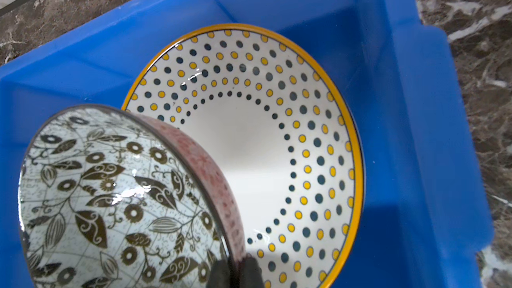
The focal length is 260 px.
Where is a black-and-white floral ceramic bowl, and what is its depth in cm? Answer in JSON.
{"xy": [112, 215], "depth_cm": 15.2}
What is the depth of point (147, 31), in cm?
21.4
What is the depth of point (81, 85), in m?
0.31
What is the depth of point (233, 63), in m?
0.22
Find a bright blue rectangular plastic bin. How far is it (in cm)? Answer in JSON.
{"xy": [384, 11], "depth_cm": 12.6}
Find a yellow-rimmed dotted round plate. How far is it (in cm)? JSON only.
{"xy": [266, 143], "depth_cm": 20.6}
